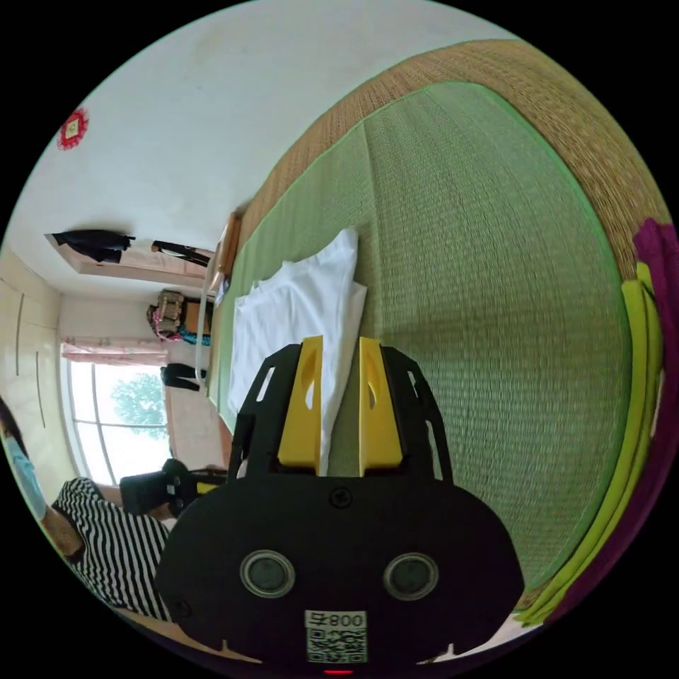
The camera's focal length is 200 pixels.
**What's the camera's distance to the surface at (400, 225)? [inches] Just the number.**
8.4

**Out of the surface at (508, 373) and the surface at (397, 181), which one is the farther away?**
surface at (397, 181)

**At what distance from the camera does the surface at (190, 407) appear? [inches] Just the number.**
116.2

